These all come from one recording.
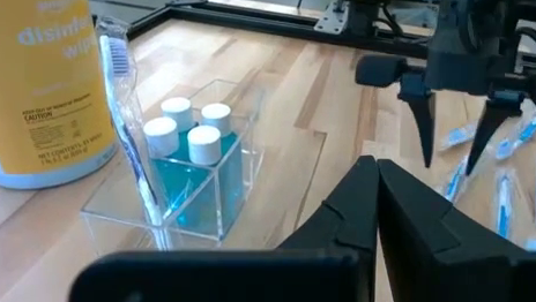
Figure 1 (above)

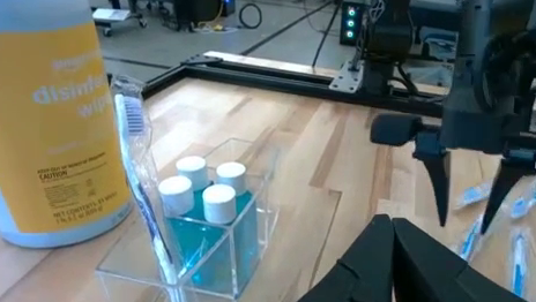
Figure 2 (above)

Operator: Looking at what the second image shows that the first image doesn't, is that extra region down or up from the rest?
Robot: Up.
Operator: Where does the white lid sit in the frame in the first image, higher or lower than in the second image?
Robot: Higher.
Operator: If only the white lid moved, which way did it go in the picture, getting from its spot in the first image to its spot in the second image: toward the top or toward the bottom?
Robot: Toward the bottom.
